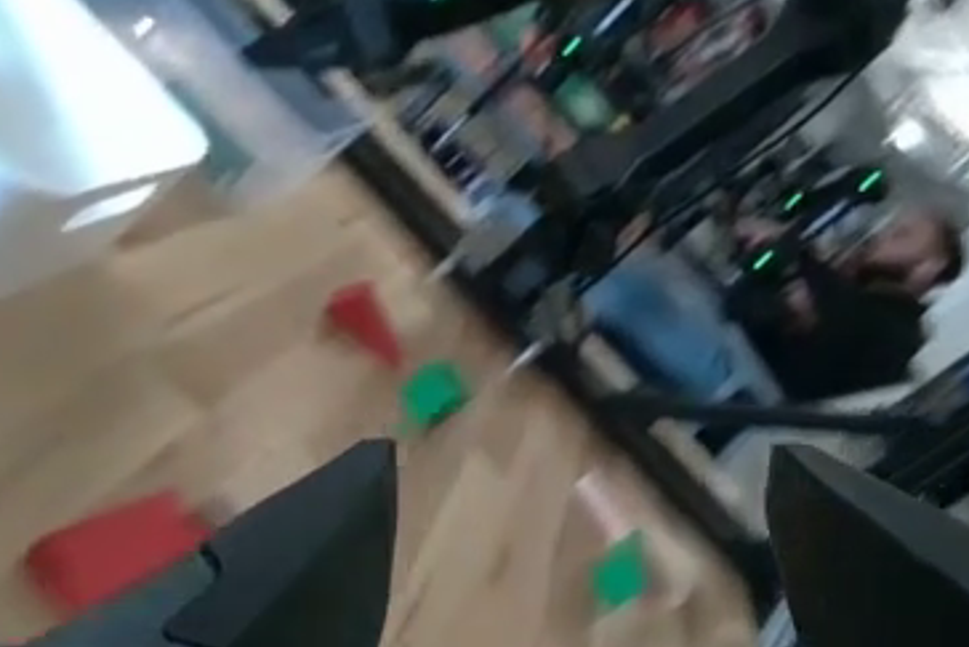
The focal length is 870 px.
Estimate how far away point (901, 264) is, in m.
2.163
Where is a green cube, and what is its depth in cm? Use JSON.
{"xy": [624, 576], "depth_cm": 60.4}
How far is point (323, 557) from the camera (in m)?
0.074
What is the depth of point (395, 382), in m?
0.578
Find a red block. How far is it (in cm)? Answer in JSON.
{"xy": [115, 549], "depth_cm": 31.5}
